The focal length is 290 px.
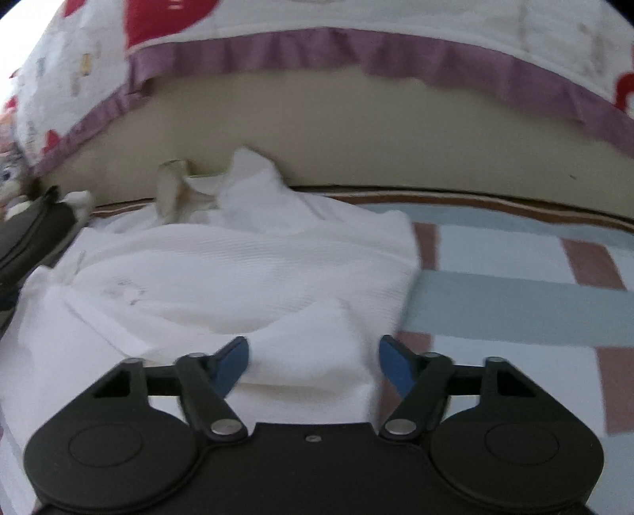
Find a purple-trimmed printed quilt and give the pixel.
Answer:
[317, 48]

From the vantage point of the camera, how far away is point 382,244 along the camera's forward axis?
247 millimetres

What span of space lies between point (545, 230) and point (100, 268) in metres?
0.495

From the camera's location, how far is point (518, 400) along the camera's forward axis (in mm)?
60

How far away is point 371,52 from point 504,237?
0.693 ft

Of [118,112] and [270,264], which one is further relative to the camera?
[118,112]

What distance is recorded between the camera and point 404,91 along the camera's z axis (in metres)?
0.237

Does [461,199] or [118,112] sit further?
[118,112]

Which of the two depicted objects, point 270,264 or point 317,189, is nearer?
point 270,264

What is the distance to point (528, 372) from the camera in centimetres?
14.4

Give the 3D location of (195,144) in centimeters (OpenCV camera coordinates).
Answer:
(-16.0, -18.7, 36.1)

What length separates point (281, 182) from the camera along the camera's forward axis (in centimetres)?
33.8

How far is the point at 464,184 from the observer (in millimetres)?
280

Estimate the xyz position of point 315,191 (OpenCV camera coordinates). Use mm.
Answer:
(5, -106, 352)

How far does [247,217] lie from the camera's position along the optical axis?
33.8 cm

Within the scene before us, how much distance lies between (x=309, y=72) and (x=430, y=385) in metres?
0.300

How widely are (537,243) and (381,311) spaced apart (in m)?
0.171

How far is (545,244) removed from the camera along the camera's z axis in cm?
21.3
